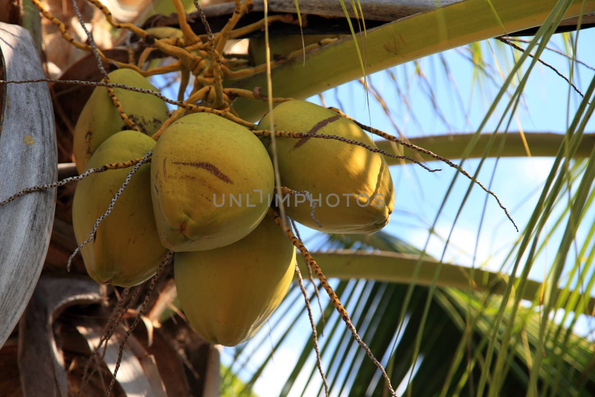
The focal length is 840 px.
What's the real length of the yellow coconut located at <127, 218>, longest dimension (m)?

0.23 metres

